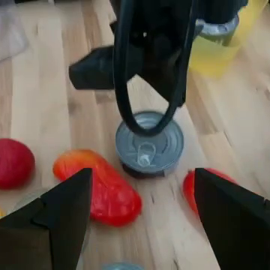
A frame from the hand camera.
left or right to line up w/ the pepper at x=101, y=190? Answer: Left
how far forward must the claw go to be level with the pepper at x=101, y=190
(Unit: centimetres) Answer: About 13 centimetres
